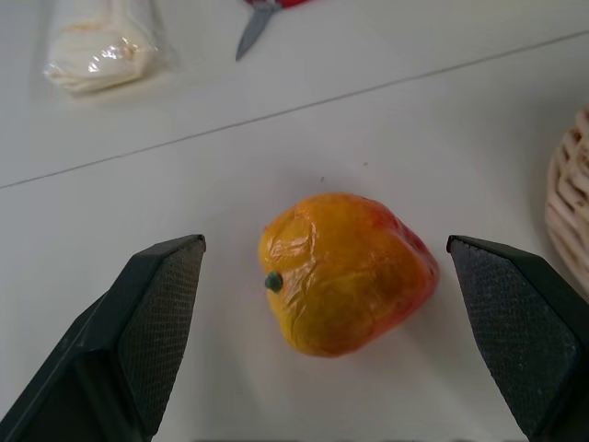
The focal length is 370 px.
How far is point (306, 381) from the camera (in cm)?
12.7
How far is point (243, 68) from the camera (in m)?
0.260
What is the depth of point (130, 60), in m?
0.239
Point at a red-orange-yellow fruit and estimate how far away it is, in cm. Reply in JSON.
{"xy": [345, 274], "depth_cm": 11.4}
